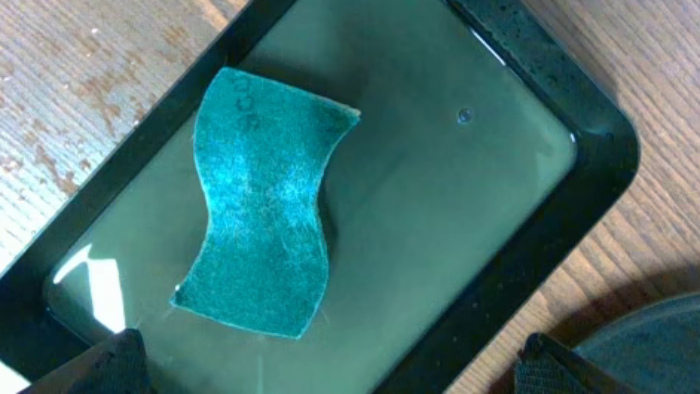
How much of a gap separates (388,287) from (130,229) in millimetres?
139

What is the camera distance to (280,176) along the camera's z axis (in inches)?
8.72

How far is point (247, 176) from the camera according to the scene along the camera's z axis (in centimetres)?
21.8

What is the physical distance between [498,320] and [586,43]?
160 millimetres

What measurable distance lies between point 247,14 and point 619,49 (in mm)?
208

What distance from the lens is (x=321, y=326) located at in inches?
10.40

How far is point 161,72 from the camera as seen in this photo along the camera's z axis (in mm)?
237

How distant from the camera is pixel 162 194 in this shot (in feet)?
0.792

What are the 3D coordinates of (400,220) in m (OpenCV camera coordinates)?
(0.027, 0.013, 0.265)

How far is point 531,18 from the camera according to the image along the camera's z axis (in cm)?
22.4

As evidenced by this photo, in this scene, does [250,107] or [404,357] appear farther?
[404,357]

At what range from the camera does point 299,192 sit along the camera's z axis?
22.6 cm

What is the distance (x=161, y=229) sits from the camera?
9.58 inches

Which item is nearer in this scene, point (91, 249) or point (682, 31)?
point (91, 249)

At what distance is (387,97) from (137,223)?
0.473 ft

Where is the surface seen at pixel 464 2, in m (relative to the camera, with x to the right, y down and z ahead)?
(0.059, -0.101, 0.250)

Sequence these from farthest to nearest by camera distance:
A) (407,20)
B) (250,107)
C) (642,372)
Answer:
(642,372)
(407,20)
(250,107)

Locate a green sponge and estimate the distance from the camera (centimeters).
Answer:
(259, 201), 22.2 centimeters
